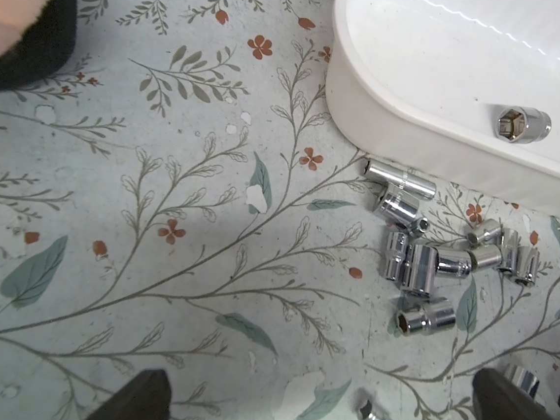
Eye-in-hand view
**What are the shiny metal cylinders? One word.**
Sockets

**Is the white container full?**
No, it's nearly empty.

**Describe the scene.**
Several shiny metal sockets lie scattered on a pale surface with a leaf and flower pattern. A white plastic container at the upper right holds one more socket. Dark gripper tips show at the bottom edge.

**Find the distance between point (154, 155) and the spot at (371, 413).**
about 0.169 m

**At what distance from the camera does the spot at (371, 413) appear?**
about 0.163 m

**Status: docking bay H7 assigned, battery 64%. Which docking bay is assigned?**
Bay H7

